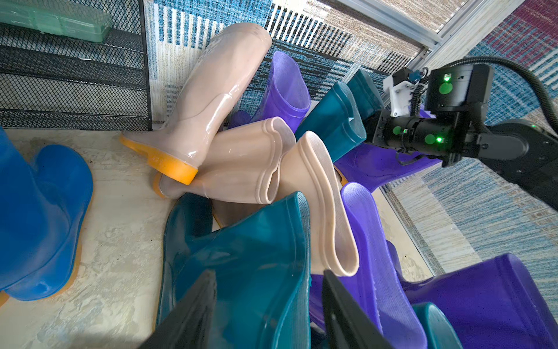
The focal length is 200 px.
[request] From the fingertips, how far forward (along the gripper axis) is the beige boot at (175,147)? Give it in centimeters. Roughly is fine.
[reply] Approx. 22 cm.
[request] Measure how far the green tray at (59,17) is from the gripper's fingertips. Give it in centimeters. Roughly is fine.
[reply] Approx. 31 cm.
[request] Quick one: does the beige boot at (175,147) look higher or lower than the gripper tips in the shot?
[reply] Higher.
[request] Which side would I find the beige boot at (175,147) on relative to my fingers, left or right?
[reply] Left.
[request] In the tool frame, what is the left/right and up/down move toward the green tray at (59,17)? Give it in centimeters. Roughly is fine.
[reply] Left by 21 cm and up by 13 cm.
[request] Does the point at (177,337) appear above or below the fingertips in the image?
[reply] Below.
